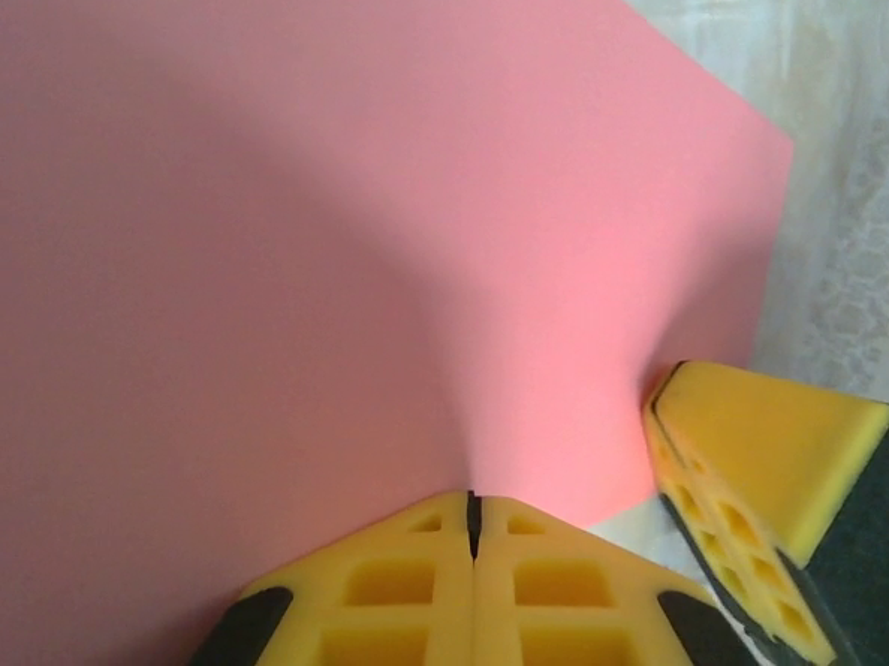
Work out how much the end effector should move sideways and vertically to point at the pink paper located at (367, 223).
left 1.3 cm, up 5.0 cm
